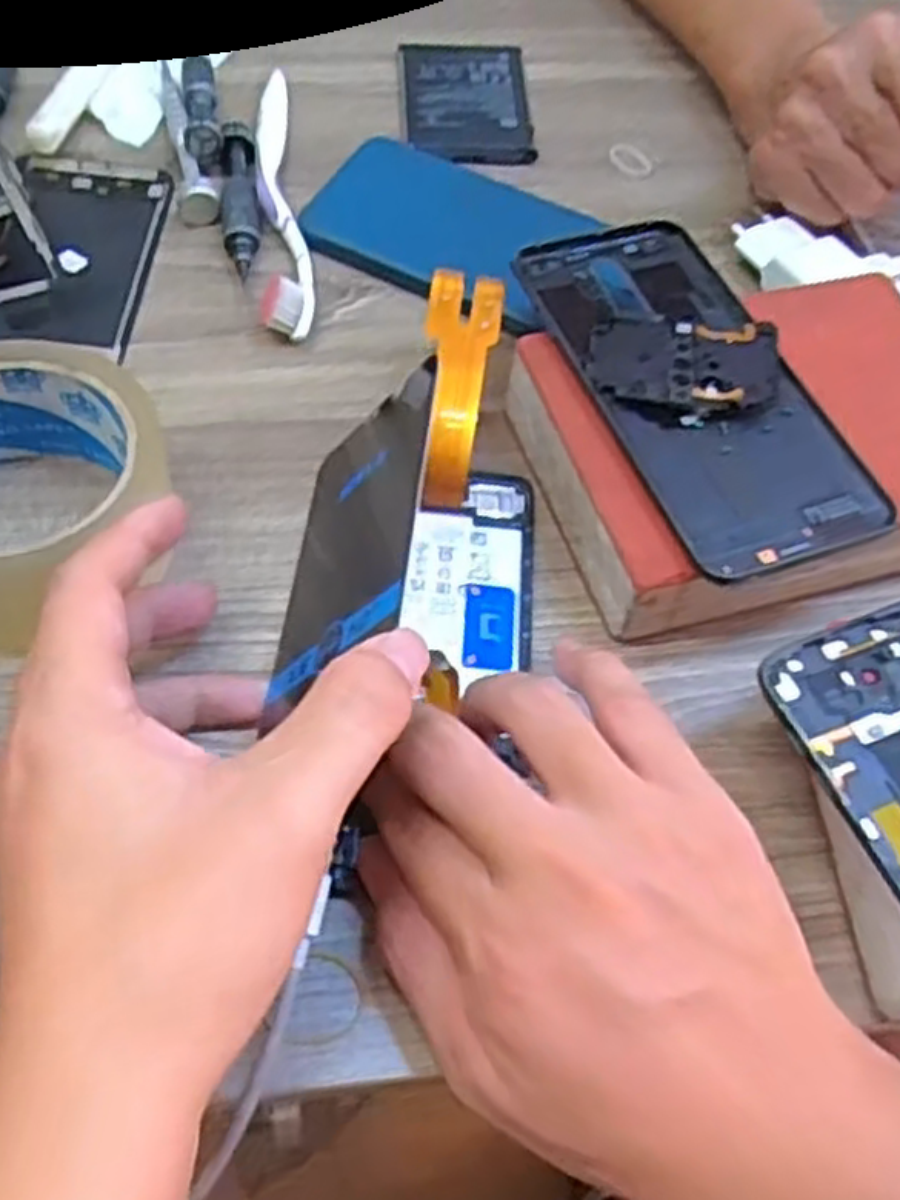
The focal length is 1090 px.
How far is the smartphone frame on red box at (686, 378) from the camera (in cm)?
39.7
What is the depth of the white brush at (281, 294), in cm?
48.9
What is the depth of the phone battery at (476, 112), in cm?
54.2
